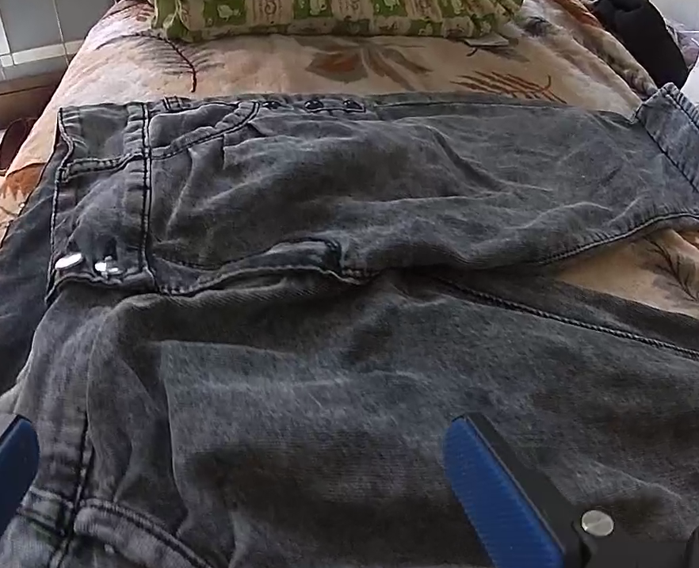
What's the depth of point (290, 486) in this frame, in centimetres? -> 15.3
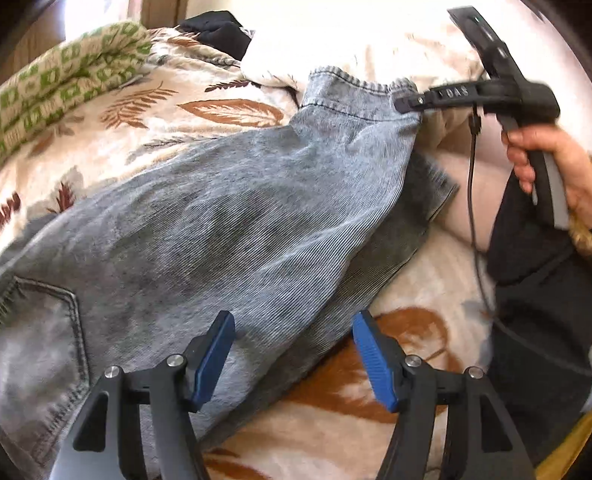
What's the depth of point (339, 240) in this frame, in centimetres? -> 15.6
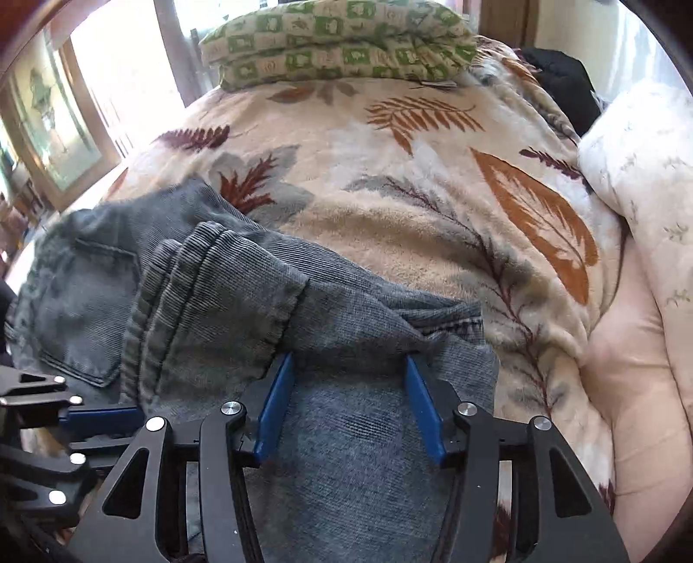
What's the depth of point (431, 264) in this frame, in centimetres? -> 15.6
